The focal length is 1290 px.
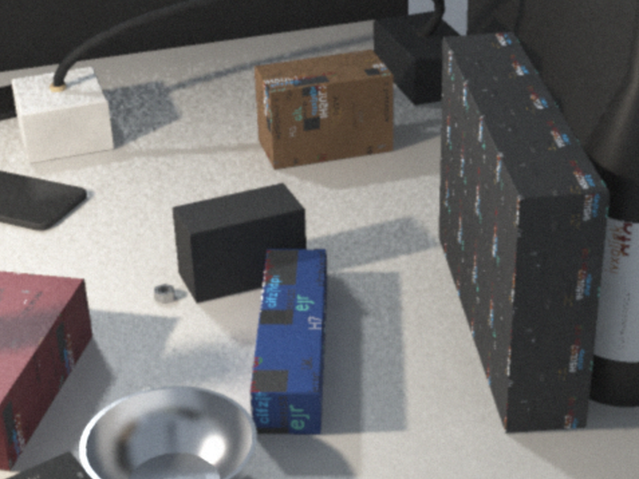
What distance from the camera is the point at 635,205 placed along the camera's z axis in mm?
845

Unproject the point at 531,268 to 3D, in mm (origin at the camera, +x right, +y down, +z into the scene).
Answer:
(135, 18, 836)

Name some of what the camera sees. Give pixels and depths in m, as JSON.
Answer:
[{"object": "box", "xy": [291, 344], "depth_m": 0.938}]

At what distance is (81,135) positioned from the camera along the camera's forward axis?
1.284 meters

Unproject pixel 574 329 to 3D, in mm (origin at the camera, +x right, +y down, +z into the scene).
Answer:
(167, 60, 864)

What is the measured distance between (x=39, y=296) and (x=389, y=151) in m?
0.438

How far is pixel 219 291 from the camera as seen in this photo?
105.7cm

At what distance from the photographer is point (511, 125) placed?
0.897 metres

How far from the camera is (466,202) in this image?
3.239 feet

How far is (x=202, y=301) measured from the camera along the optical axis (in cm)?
105.6

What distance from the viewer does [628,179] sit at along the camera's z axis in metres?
0.838

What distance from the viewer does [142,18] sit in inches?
50.03
